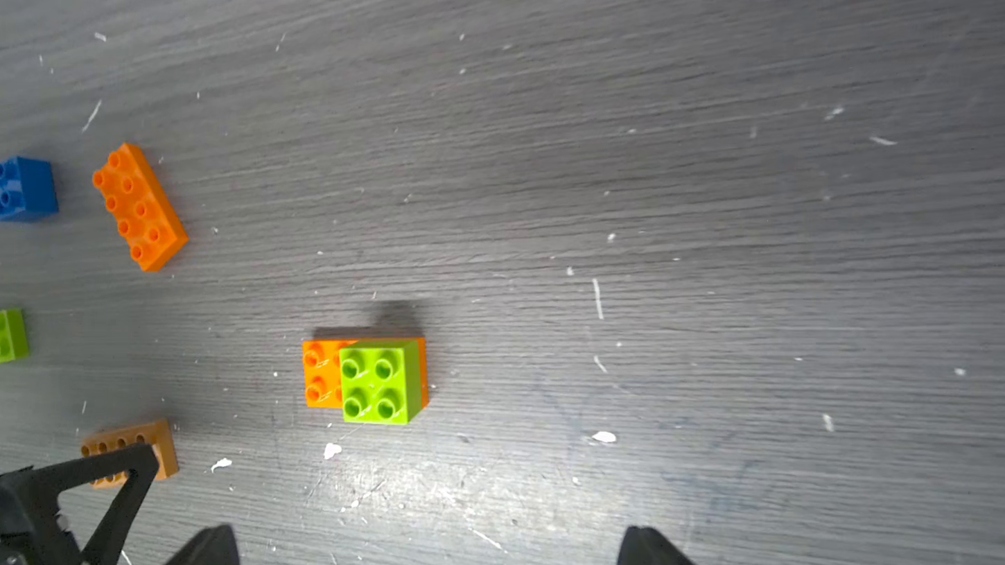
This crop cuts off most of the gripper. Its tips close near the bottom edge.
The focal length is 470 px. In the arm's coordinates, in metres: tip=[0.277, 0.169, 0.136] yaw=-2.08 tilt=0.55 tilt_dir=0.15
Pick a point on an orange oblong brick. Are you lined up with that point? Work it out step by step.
Orange oblong brick: at (139, 206)
Where the gripper would land: (541, 393)
Error right in the image ≈ -0.225 m
Error up in the image ≈ 0.083 m
Image right, in the arm's axes = (cos(yaw), sin(yaw)) = (cos(-2.08), sin(-2.08)) = (-0.487, -0.873)
Image up, in the arm's axes = (-sin(yaw), cos(yaw)) = (0.873, -0.487)
Move = error right × image right + error up × image up = -0.225 × (-0.487, -0.873) + 0.083 × (0.873, -0.487) = (0.182, 0.156) m
New position = tip + move = (0.277, 0.169) + (0.182, 0.156) = (0.459, 0.325) m
Distance to move = √(0.182² + 0.156²) = 0.240 m
Lined up (within 0.02 m)? 0.240 ≥ 0.02, so no
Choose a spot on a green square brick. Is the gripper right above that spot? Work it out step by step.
Green square brick: at (380, 365)
Where the gripper would land: (541, 393)
Error right in the image ≈ -0.065 m
Error up in the image ≈ 0.013 m
Image right, in the arm's axes = (cos(yaw), sin(yaw)) = (cos(-2.08), sin(-2.08)) = (-0.487, -0.873)
Image up, in the arm's axes = (-sin(yaw), cos(yaw)) = (0.873, -0.487)
Move = error right × image right + error up × image up = -0.065 × (-0.487, -0.873) + 0.013 × (0.873, -0.487) = (0.043, 0.050) m
New position = tip + move = (0.277, 0.169) + (0.043, 0.050) = (0.320, 0.219) m
Distance to move = √(0.043² + 0.050²) = 0.066 m
Lined up (within 0.02 m)? 0.066 ≥ 0.02, so no
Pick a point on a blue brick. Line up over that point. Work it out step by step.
Blue brick: at (19, 181)
Where the gripper would land: (541, 393)
Error right in the image ≈ -0.313 m
Error up in the image ≈ 0.100 m
Image right, in the arm's axes = (cos(yaw), sin(yaw)) = (cos(-2.08), sin(-2.08)) = (-0.487, -0.873)
Image up, in the arm's axes = (-sin(yaw), cos(yaw)) = (0.873, -0.487)
Move = error right × image right + error up × image up = -0.313 × (-0.487, -0.873) + 0.100 × (0.873, -0.487) = (0.240, 0.225) m
New position = tip + move = (0.277, 0.169) + (0.240, 0.225) = (0.517, 0.394) m
Distance to move = √(0.240² + 0.225²) = 0.329 m
Already lined up (within 0.02 m)? 0.329 ≥ 0.02, so no
